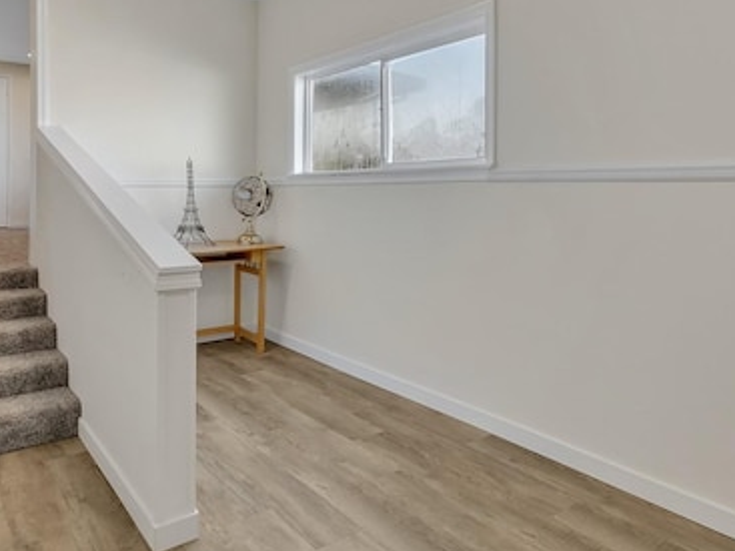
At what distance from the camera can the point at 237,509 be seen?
6.98 ft

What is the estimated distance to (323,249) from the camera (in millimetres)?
3783

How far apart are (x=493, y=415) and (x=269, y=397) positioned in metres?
1.21

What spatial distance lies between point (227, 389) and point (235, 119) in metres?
2.07

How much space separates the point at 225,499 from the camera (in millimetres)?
2193

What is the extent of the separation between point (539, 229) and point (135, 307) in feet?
5.29

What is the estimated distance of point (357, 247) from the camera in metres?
3.49

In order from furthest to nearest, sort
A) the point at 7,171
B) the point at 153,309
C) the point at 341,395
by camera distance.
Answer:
the point at 7,171, the point at 341,395, the point at 153,309

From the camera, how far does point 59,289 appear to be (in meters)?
3.02

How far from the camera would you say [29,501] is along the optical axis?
7.18 ft

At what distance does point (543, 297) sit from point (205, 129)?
284 cm

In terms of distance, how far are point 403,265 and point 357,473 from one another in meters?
1.18

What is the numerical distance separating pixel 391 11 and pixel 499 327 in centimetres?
182

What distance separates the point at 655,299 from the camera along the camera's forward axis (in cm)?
206

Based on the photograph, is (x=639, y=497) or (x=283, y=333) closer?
(x=639, y=497)

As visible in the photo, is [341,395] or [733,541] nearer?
[733,541]

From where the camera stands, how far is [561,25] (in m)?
2.22

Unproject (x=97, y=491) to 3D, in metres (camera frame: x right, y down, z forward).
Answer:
(-1.01, 0.80, 2.26)

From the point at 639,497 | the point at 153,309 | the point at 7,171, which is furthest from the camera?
the point at 7,171

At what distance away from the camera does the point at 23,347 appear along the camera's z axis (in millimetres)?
3038

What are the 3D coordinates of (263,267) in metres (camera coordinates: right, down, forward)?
(-0.71, -0.07, 3.94)

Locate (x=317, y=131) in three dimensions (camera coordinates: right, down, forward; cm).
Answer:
(-35, -102, 396)

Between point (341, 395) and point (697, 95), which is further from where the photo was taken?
point (341, 395)
